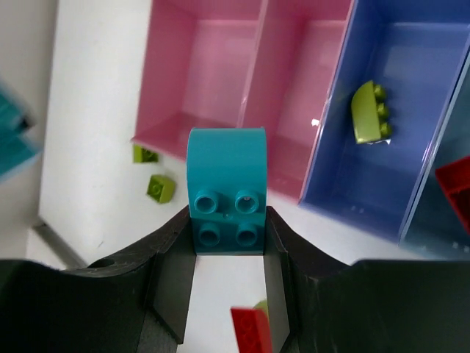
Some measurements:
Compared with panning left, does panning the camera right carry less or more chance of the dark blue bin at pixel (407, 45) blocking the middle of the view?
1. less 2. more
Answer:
2. more
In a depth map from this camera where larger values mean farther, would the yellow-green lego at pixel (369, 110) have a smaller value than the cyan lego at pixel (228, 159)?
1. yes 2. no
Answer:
2. no
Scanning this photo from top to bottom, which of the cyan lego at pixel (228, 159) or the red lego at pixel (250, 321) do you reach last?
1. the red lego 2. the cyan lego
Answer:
1. the red lego
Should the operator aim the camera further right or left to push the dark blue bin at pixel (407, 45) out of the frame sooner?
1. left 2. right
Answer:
1. left
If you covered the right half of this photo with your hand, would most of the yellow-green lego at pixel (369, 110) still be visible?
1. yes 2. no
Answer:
2. no
